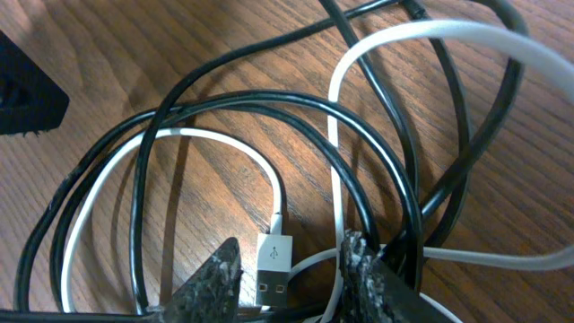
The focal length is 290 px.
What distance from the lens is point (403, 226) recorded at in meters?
0.103

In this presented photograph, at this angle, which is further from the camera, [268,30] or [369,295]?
[268,30]

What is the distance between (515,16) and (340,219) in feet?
0.393

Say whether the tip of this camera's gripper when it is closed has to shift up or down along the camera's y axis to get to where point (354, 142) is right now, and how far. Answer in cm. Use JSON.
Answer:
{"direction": "up", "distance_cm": 4.3}

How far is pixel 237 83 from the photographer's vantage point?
0.144m

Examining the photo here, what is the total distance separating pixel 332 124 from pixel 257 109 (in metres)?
0.034

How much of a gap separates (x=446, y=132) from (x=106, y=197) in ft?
0.512

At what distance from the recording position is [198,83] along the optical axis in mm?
148

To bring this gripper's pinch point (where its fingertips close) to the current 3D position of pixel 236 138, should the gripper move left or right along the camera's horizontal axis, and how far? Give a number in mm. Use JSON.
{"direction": "left", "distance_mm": 22}

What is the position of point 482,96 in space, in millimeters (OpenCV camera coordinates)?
(85, -27, 124)

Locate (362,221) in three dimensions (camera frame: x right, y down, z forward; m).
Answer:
(0.029, 0.022, 0.107)

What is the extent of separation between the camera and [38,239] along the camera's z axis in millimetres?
131

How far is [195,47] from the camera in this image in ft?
0.509

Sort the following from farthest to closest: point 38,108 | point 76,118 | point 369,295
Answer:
point 76,118 → point 38,108 → point 369,295

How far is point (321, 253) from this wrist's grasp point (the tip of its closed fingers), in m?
0.025

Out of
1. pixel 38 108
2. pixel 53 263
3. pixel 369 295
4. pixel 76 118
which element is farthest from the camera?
pixel 76 118

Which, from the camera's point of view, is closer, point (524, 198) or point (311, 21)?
point (524, 198)

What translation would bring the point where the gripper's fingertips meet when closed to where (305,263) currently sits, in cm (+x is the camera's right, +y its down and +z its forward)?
(0.8, 0.6, 1.9)

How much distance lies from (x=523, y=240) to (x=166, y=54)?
0.597 feet

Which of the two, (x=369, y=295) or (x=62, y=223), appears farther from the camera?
(x=62, y=223)

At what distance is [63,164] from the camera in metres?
0.146

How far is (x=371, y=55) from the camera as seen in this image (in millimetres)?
137

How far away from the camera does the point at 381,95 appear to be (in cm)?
12.4

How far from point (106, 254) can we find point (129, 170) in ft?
0.128

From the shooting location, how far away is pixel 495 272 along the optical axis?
4.11 inches

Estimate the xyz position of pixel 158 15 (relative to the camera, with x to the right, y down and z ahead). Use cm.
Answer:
(-7.2, -8.3, 16.6)

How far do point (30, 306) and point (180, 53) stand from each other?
13.7 centimetres
